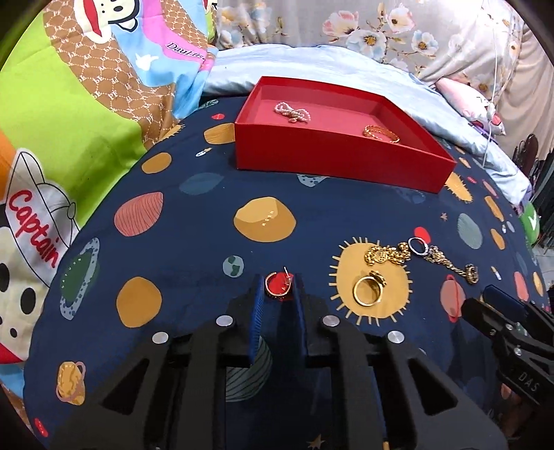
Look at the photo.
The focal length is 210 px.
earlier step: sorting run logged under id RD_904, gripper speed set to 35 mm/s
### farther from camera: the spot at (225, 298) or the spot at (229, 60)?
spot at (229, 60)

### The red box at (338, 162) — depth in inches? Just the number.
7.3

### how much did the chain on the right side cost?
can't tell its price from the photo

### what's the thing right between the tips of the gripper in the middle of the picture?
a small ring-shaped piece of jewellery

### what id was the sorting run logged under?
the sorting run was logged under RD_904.

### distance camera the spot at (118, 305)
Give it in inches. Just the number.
4.1

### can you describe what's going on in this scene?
a black gripper is reaching over a dark blue cloth covered in colourful spots, with a few pieces of jewellery lying on it. an open red box with more jewellery inside sits further back. colourful cartoon fabric is on the left, and floral fabric and a light blue cloth are behind the box.

